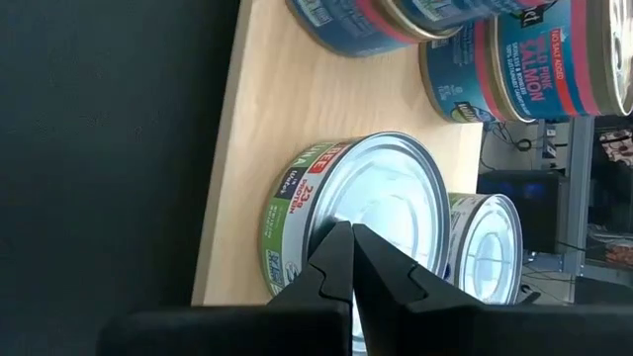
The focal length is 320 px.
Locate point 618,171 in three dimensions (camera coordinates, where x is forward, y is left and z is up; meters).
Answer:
(2.167, -2.042, 0.056)

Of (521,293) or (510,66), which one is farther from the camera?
(521,293)

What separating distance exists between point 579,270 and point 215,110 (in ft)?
7.901

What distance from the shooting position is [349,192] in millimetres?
114

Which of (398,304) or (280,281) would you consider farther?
(280,281)

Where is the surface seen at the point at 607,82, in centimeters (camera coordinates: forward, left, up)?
(13.4, -12.2, 4.1)

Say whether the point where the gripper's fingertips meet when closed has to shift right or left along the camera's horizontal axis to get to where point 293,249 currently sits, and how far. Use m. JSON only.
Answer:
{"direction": "left", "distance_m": 0.019}

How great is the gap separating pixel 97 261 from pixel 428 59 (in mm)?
190

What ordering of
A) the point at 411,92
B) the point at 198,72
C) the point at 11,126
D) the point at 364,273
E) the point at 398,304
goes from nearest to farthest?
the point at 398,304 → the point at 364,273 → the point at 11,126 → the point at 198,72 → the point at 411,92

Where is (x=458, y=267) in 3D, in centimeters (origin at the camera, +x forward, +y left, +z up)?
(16.4, -7.1, -4.5)

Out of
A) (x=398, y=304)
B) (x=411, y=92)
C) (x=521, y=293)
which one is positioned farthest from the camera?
(x=521, y=293)

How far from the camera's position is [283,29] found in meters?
0.127

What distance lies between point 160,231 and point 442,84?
166 millimetres

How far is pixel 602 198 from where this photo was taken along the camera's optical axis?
2.146m

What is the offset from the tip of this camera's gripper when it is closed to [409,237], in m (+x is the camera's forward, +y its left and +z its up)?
(0.027, -0.028, -0.006)

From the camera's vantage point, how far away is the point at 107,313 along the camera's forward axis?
12.7cm

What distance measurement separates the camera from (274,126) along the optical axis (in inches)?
4.99

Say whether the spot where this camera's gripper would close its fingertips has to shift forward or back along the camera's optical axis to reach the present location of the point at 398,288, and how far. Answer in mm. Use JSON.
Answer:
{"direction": "back", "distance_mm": 46}

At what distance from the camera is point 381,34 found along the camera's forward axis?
0.118 metres

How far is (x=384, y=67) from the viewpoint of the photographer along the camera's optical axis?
0.167m

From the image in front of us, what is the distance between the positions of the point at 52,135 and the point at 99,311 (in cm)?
6.9

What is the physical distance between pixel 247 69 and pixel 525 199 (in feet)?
7.231

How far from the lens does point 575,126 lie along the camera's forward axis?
2113 mm

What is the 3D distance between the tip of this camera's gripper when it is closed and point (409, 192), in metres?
0.040

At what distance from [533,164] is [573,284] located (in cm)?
98.3

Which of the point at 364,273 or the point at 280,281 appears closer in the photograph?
the point at 364,273

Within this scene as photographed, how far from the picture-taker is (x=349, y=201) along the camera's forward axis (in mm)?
114
